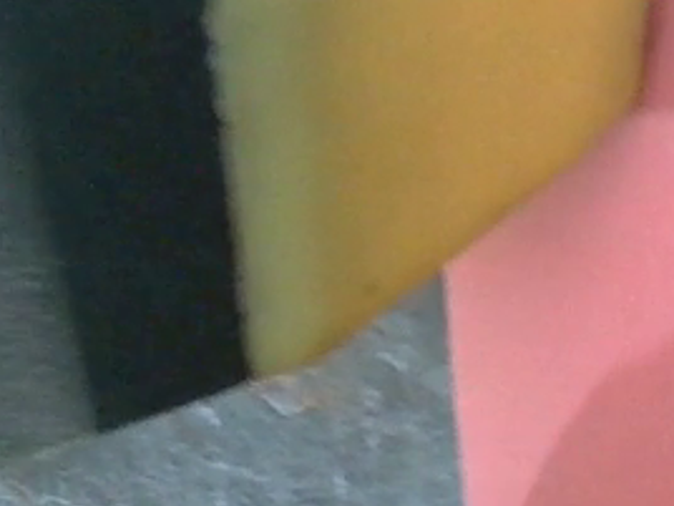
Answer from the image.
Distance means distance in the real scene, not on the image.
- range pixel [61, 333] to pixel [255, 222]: 0.013 meters.
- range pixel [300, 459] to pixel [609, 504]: 0.043 meters.
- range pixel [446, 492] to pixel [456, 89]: 0.052 meters.
